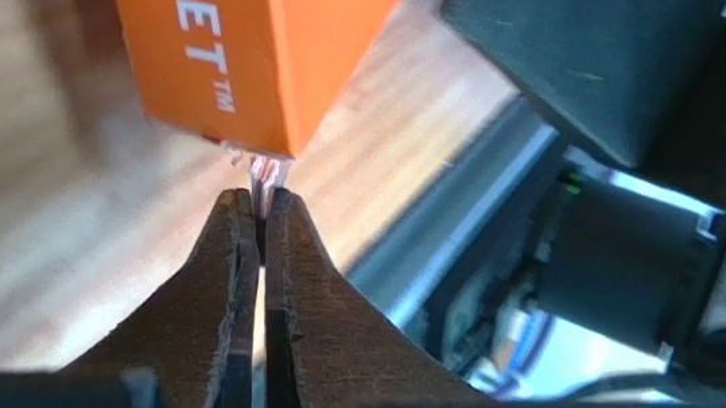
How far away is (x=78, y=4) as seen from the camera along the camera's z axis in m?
0.122

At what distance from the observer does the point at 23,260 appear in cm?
13.2

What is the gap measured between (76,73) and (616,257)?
27.9 cm

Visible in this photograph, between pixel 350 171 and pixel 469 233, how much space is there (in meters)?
0.115

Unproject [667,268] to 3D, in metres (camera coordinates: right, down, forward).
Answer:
(0.116, 0.024, 0.357)

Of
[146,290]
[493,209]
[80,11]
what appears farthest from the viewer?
[493,209]

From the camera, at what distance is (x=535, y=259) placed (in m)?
0.377

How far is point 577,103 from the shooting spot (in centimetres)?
22.3

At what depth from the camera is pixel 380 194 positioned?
25.2 centimetres

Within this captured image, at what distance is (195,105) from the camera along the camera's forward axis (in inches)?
4.92

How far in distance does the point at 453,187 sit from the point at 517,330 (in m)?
0.132

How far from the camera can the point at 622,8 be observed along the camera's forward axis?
220 millimetres

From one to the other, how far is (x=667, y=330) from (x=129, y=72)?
27.3cm

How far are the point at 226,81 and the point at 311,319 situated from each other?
1.66 inches

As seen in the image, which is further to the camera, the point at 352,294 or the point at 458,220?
the point at 458,220

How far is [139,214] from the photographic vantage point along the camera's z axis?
0.154 metres

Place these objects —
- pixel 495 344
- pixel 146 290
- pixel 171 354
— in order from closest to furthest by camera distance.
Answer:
1. pixel 171 354
2. pixel 146 290
3. pixel 495 344

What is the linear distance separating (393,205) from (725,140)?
3.55 inches

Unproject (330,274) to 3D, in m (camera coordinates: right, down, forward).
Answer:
(-0.004, 0.008, 0.108)

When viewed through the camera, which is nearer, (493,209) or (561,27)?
(561,27)

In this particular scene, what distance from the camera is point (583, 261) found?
0.368 m

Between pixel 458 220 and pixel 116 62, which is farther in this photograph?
pixel 458 220

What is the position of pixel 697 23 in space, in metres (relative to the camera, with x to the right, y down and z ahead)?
(0.086, -0.047, 0.234)
